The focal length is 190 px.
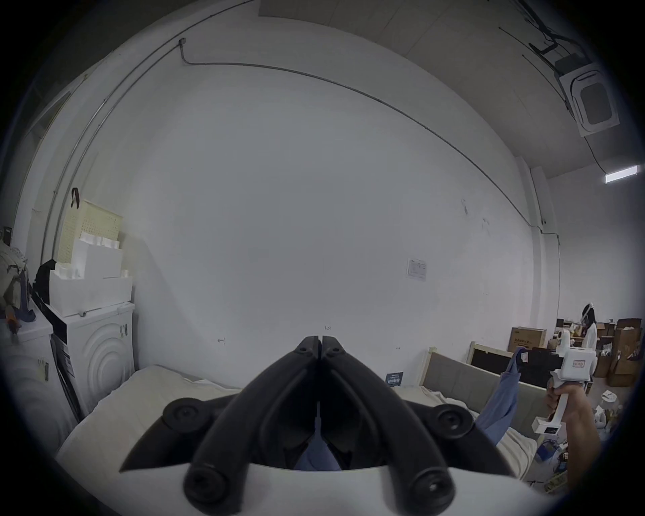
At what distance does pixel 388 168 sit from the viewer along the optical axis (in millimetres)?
1419

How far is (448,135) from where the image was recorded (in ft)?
5.73

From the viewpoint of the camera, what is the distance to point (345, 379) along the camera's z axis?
0.07 metres

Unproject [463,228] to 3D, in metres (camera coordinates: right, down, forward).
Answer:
(1.473, -0.312, 1.637)

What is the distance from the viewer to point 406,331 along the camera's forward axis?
4.351 feet

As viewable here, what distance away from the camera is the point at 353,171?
4.309ft

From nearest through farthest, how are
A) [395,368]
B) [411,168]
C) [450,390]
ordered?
[450,390]
[395,368]
[411,168]

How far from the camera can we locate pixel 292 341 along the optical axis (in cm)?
108.7

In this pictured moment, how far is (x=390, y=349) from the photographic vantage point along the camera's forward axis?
1.27 metres

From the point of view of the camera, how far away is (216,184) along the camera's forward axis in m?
1.04

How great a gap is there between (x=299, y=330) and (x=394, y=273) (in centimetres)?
77.9

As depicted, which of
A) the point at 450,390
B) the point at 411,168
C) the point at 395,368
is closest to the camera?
the point at 450,390

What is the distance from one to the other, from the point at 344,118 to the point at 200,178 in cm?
124.1

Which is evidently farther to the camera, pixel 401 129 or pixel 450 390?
pixel 401 129

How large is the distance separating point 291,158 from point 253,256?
71.1 cm

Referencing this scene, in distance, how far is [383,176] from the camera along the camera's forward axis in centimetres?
139.0

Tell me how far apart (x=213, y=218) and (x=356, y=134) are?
1.29 metres

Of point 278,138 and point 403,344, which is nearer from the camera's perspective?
point 278,138

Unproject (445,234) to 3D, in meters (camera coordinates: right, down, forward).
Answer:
(1.144, -0.221, 1.537)

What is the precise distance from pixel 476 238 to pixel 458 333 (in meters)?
1.07

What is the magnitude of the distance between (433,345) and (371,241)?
1110 mm

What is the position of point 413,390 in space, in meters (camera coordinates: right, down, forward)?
(0.688, 1.007, 1.126)

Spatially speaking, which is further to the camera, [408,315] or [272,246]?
[408,315]
